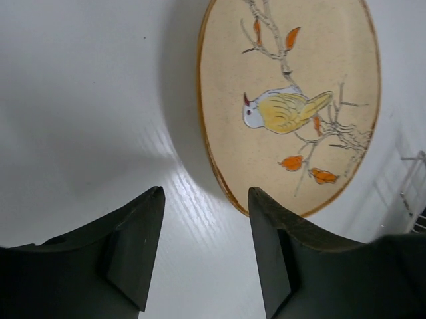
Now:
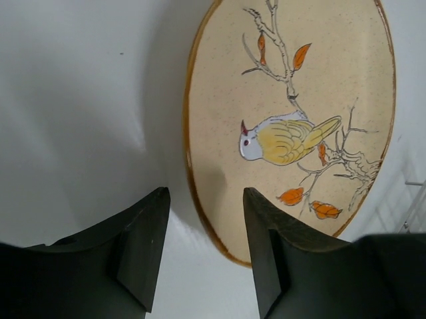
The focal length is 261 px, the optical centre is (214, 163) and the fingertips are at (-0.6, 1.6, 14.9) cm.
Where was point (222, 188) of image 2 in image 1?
[231, 151]
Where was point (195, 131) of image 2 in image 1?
[206, 99]
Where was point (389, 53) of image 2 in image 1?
[370, 33]
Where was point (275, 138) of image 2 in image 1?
[273, 109]
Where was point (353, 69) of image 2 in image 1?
[339, 49]
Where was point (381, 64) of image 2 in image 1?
[364, 43]
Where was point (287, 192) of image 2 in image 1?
[287, 158]
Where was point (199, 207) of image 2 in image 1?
[211, 166]
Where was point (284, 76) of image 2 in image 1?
[278, 55]
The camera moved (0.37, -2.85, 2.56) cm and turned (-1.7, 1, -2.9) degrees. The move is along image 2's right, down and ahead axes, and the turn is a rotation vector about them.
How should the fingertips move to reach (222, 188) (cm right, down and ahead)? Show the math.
Same point in image 1: (231, 151)
Lens distortion: small
Corrected for the turn = (231, 151) rotated by (1.7, -1, 2.9) degrees = (227, 144)
Shift in y = 144 - 188 = -44 px
Pixels from centre = 144 - 163 = -19 px
Depth = (focal length × move down - pixels from centre × move ahead) / shift = (261 × (-2.85) - (-19) × 2.56) / (-44) = (-743.85 - (-48.64)) / (-44) = -695.21 / (-44) = 15.8 cm
Right of the camera = (x - centre x) × depth / focal length = (222 - 214) × 15.8 / 261 = 0.5 cm
Down from the camera = (y - centre y) × depth / focal length = (188 - 163) × 15.8 / 261 = 1.5 cm
Offset = (right, down, depth) - fingertips = (0.5, 1.5, 15.8) - (-0.6, 1.6, 14.9) = (1.1, -0.1, 0.9) cm
Between the fingers? maybe
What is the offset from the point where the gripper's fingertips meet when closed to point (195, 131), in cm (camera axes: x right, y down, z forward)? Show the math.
Same point in image 1: (206, 99)
Lens distortion: small
Corrected for the turn = (206, 99) rotated by (1.7, -1, 2.9) degrees = (205, 90)
Shift in y = 90 - 131 = -41 px
Pixels from centre = 90 - 163 = -73 px
Depth = (focal length × move down - pixels from centre × move ahead) / shift = (261 × (-2.85) - (-73) × 2.56) / (-41) = (-743.85 - (-186.88)) / (-41) = -556.97 / (-41) = 13.6 cm
Right of the camera = (x - centre x) × depth / focal length = (195 - 214) × 13.6 / 261 = -1.0 cm
Down from the camera = (y - centre y) × depth / focal length = (131 - 163) × 13.6 / 261 = -1.7 cm
Offset = (right, down, depth) - fingertips = (-1.0, -1.7, 13.6) - (-0.6, 1.6, 14.9) = (-0.4, -3.3, -1.3) cm
Between the fingers? no
